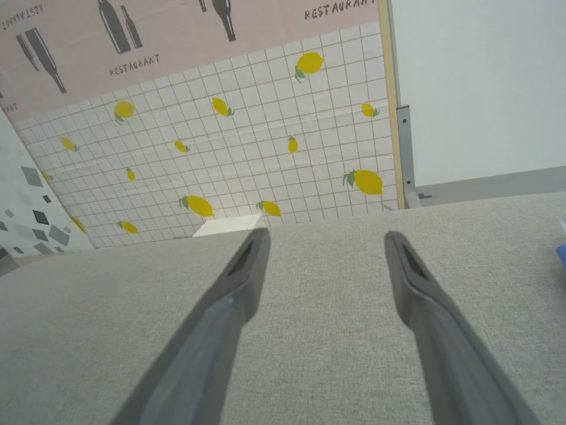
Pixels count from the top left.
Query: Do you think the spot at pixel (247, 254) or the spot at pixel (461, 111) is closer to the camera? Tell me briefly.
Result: The closer one is the spot at pixel (247, 254).
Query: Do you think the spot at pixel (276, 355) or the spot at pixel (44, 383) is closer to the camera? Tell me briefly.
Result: The closer one is the spot at pixel (276, 355).
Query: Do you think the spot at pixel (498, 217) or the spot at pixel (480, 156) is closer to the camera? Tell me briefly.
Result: The closer one is the spot at pixel (498, 217).
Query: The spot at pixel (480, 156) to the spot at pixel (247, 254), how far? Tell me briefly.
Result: Straight line: 108.9 cm.
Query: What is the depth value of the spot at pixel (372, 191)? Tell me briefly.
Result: Its depth is about 88.5 cm.
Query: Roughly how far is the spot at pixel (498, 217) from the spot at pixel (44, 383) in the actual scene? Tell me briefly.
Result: roughly 48.9 cm
